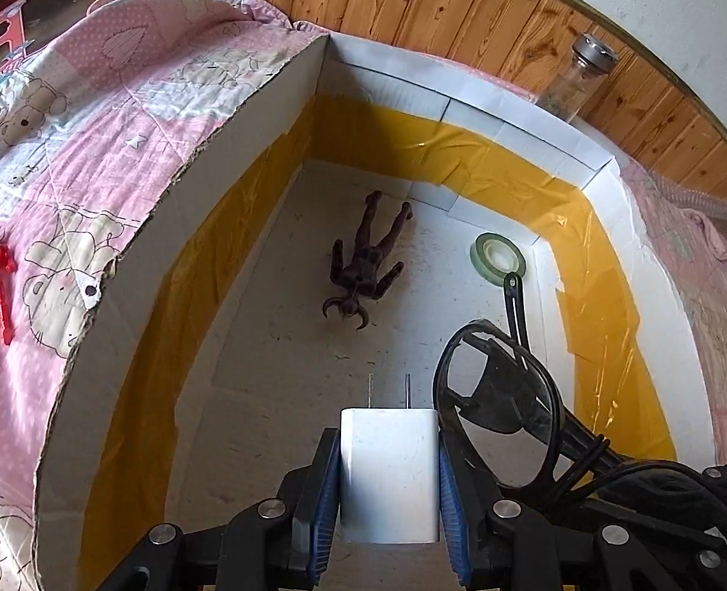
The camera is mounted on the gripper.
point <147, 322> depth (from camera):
98mm
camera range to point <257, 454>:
169mm
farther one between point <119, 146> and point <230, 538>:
point <119, 146>
